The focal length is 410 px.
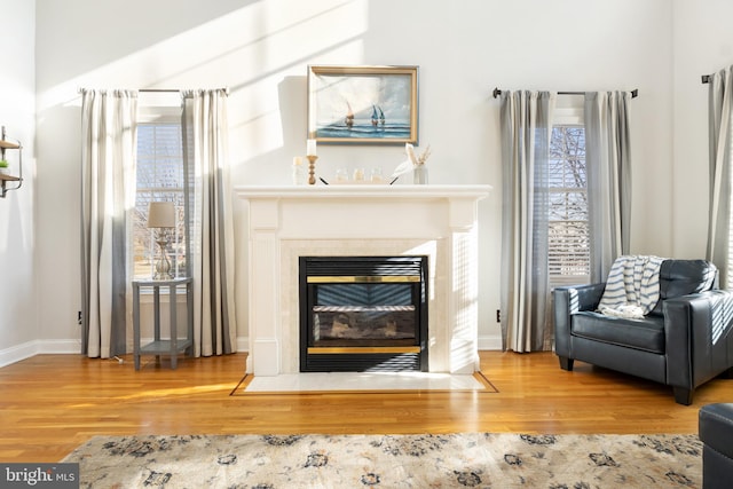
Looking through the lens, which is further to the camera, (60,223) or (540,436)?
(60,223)

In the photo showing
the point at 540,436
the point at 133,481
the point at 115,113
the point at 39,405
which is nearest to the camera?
the point at 133,481

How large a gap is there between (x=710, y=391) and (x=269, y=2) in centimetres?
474

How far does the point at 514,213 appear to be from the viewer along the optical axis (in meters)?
3.80

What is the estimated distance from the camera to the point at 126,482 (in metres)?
1.79

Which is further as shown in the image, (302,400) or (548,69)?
(548,69)

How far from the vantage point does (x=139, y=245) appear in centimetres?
388

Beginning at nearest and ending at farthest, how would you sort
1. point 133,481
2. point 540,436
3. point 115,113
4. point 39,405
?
point 133,481 → point 540,436 → point 39,405 → point 115,113

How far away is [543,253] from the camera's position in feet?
12.5

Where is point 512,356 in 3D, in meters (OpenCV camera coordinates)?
(1.30, 1.00, 3.70)

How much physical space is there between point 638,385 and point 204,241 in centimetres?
363

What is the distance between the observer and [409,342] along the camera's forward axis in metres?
3.28

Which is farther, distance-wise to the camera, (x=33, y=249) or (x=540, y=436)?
(x=33, y=249)

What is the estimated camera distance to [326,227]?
10.7ft

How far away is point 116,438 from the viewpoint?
2189mm

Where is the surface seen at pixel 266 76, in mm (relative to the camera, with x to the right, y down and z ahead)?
(-934, -1569, 3863)

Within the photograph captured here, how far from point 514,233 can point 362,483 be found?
8.88ft

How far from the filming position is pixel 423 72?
3879mm

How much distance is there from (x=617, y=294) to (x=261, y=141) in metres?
3.37

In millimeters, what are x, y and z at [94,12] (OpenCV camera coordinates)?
(-2507, -2143, 3820)

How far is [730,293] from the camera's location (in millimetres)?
2986

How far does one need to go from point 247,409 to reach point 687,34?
16.1 ft

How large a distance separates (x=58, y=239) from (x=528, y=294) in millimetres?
4355
